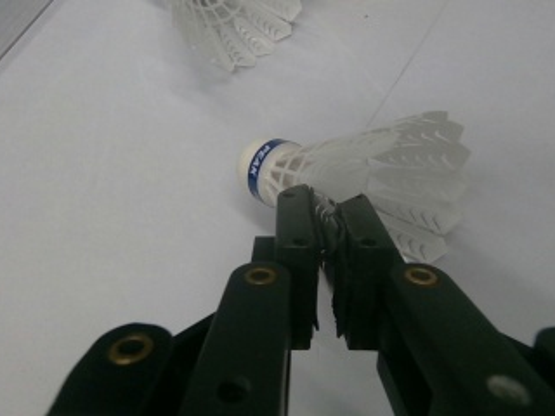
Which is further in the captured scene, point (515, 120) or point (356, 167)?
point (515, 120)

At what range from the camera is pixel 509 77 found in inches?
5.87

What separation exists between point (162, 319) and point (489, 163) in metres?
0.14

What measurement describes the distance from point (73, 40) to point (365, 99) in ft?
0.63

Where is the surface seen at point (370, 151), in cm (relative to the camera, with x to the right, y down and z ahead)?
(3.0, -1.8, 12.1)

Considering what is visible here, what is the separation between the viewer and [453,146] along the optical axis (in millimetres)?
125

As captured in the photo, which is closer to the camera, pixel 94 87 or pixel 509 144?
pixel 509 144

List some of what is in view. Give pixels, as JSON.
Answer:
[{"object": "shuttlecock", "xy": [365, 169]}]

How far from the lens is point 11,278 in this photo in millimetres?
186

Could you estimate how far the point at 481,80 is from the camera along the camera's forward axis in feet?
0.50

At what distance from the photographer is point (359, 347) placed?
0.262 ft

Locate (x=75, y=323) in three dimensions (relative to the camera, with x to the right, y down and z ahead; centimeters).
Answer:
(-8.8, 5.0, 16.6)

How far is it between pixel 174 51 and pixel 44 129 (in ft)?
0.29

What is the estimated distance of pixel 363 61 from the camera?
0.17 m

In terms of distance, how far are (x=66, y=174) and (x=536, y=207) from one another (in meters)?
0.21

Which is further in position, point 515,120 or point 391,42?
point 391,42

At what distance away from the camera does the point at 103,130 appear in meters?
0.20

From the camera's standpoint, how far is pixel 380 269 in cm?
7.7
